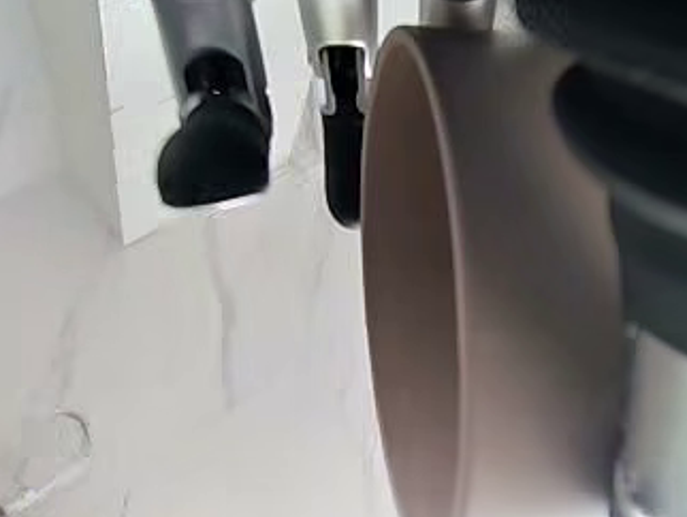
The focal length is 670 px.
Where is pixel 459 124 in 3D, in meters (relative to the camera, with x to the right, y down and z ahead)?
(0.017, -0.019, 0.094)

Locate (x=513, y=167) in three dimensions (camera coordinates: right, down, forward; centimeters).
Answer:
(2.4, -1.3, 8.9)

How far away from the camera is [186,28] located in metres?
0.128

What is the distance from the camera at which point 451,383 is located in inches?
6.59

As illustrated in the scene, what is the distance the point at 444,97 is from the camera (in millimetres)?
98

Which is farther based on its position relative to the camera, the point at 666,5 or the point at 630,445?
the point at 630,445

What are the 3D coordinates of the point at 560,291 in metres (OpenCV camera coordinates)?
(0.029, 0.005, 0.086)

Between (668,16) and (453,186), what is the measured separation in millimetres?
45

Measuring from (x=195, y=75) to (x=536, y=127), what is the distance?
7.0 centimetres

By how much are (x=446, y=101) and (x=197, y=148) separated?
5.4 centimetres

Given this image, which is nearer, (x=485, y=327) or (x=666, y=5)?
(x=666, y=5)

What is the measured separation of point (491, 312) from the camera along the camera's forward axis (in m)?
0.087

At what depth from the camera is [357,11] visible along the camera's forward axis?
0.145 meters

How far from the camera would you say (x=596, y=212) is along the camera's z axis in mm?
88

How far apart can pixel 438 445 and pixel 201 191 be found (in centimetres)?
8.2

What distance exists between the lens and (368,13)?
149 mm

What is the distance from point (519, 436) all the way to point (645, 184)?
0.152ft

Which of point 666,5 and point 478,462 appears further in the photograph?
point 478,462

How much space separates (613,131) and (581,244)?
31mm

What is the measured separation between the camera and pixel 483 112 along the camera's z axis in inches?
3.74

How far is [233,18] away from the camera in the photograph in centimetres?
13.0
